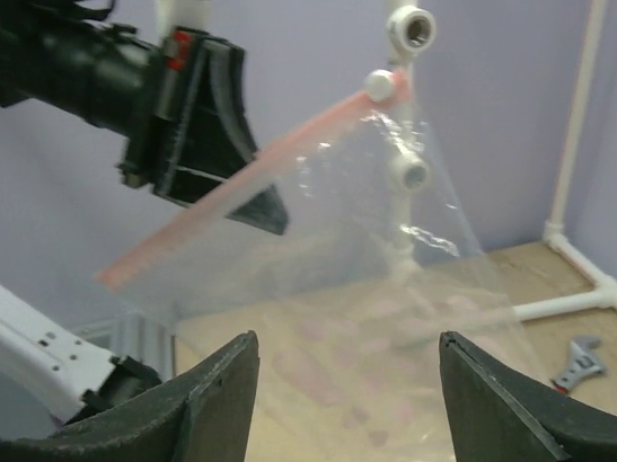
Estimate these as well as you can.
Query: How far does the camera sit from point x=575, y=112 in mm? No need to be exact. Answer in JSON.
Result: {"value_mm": 769}
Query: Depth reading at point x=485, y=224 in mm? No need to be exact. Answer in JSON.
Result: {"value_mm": 895}
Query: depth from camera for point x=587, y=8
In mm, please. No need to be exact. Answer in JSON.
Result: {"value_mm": 727}
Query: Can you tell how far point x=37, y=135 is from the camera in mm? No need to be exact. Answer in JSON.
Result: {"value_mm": 656}
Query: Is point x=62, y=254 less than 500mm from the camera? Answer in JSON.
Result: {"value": false}
